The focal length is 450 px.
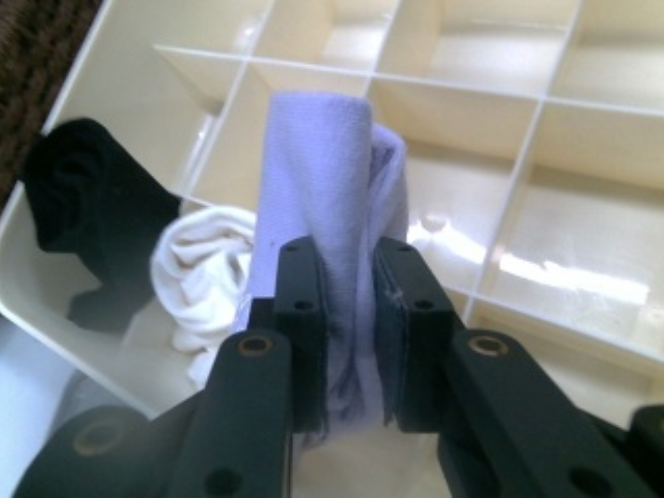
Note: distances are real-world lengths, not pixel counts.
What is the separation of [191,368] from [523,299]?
0.416 ft

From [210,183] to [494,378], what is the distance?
0.15 meters

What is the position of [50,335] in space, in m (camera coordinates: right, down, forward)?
(-0.100, 0.031, 0.153)

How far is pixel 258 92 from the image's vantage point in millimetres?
195

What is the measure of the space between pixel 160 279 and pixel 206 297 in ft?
0.06

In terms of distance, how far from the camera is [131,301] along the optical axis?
16.8 centimetres

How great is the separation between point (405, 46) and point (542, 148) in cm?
6.5

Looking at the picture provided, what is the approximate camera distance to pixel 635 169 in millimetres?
158

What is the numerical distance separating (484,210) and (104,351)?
155mm

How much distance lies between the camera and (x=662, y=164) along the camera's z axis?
0.15 meters

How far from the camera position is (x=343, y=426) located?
9.6 centimetres

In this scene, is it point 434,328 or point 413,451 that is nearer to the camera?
point 434,328

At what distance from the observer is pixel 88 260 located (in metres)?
0.18

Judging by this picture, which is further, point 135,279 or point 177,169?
point 177,169

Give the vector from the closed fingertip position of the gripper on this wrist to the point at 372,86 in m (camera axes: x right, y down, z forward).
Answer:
(0.013, -0.065, 0.051)

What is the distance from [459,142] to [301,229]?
114 millimetres

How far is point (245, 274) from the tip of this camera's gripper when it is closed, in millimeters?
54

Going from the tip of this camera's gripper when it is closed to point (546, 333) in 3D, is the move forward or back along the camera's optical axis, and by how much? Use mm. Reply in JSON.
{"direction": "forward", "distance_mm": 39}

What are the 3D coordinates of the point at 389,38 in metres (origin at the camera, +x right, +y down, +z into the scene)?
(0.021, -0.077, 0.165)

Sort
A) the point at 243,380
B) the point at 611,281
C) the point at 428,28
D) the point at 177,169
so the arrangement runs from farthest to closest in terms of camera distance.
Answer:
the point at 177,169, the point at 428,28, the point at 611,281, the point at 243,380

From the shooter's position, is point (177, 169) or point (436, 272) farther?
point (177, 169)

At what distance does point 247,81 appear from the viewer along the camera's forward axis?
18.8 cm

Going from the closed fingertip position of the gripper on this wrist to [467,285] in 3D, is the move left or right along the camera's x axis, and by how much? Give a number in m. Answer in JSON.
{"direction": "right", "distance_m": 0.051}

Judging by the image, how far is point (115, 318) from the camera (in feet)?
0.58

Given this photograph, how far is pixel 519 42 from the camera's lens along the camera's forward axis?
194mm

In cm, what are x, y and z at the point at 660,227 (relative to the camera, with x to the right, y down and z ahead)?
(11.3, -0.8, 16.2)

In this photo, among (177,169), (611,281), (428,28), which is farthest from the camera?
(177,169)
